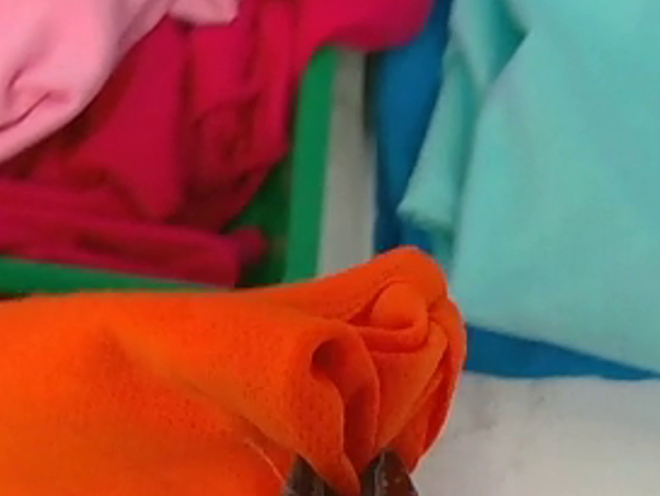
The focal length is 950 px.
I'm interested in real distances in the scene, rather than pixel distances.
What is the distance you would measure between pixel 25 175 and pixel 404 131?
0.480ft

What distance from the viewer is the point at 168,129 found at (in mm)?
320

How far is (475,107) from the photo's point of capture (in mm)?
362

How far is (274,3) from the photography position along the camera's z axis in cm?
34.2

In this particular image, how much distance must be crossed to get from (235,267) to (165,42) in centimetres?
7.8

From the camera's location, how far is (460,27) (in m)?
0.375

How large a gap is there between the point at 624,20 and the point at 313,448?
30.1cm

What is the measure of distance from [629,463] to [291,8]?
22.4cm

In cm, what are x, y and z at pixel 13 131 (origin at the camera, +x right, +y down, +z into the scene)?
(-9.6, -3.5, 29.7)

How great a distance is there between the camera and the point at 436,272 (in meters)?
0.155

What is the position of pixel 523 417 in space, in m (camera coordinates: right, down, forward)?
(0.079, 0.069, 0.379)

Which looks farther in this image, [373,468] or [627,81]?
[627,81]

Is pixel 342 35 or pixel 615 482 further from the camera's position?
pixel 615 482

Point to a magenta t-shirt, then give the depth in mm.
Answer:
[201, 122], 330 mm

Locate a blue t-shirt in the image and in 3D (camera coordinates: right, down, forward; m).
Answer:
[407, 122], at (0.031, -0.049, 0.380)

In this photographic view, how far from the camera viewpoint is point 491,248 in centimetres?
33.3

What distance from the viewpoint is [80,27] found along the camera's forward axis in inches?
11.67

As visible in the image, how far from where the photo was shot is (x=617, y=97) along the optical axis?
1.195 feet

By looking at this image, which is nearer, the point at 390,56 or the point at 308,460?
the point at 308,460
